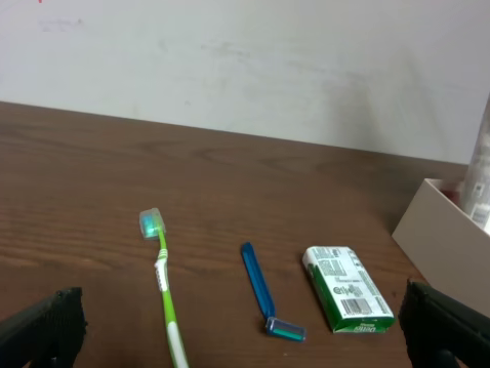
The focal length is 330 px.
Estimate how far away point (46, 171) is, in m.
0.409
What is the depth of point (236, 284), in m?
0.319
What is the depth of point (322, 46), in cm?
55.3
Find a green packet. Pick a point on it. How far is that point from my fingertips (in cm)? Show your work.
Where the fingertips would meet: at (232, 302), depth ≈ 9.5 cm
Green packet: at (358, 312), depth ≈ 28.5 cm
Forward = object depth - fingertip depth = 28.5 - 9.5 = 19.0 cm
Right of the fingertips ≈ 10.6 cm
Down from the fingertips ≈ 7.6 cm
Distance = √(forward² + right² + down²) = √(19.0² + 10.6² + 7.6²) = 23.0 cm
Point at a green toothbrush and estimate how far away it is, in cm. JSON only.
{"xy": [153, 228], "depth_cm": 34.5}
